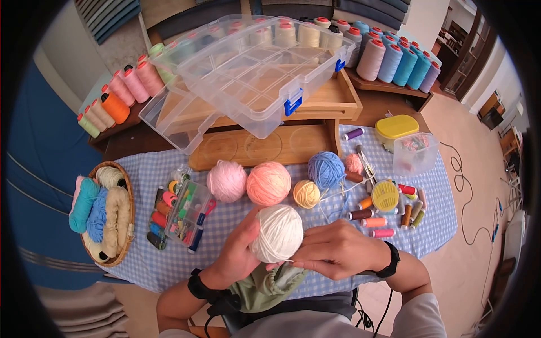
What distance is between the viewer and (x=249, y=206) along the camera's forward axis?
33.3cm

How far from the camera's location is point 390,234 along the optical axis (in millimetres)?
278

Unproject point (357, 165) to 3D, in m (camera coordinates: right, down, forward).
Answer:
(0.179, -0.013, 0.325)

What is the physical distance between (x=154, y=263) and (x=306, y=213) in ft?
1.207

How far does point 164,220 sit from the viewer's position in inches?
11.95

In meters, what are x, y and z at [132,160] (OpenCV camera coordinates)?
(-0.414, -0.032, 0.394)

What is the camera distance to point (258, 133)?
184mm

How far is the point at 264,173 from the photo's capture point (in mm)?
285

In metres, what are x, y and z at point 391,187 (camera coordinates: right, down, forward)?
(0.250, 0.033, 0.293)

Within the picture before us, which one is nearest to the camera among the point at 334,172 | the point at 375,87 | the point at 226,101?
the point at 226,101

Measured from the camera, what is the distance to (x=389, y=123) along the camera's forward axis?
1.135ft

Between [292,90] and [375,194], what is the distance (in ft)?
0.893

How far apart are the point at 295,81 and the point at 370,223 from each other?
0.292 m

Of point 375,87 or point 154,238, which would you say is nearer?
point 154,238

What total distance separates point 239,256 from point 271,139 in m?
0.257

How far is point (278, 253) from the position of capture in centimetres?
18.5

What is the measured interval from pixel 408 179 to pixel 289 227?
352 millimetres

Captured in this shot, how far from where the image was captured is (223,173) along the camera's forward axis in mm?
288

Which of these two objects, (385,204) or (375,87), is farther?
(375,87)

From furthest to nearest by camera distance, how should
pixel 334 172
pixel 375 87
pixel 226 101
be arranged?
pixel 375 87 > pixel 334 172 > pixel 226 101

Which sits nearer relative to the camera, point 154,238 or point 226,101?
point 226,101

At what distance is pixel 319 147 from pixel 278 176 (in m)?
0.134

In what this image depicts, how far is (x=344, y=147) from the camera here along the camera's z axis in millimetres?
368
